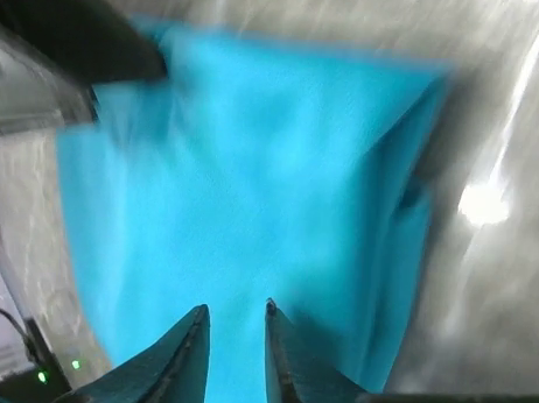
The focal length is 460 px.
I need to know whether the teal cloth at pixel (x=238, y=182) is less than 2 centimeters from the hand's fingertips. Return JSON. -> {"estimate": false}
